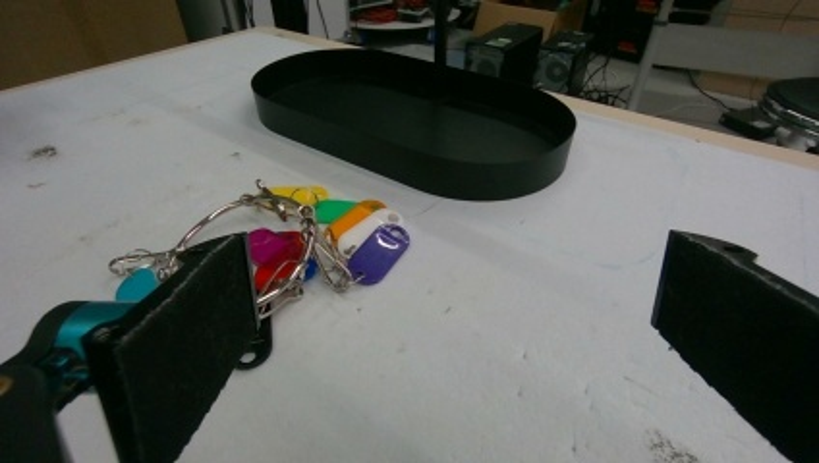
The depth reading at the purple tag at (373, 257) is twenty-three centimetres.
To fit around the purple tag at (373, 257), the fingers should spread two centimetres.
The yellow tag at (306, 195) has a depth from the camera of twenty-eight centimetres.
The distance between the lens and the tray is thirty-six centimetres.
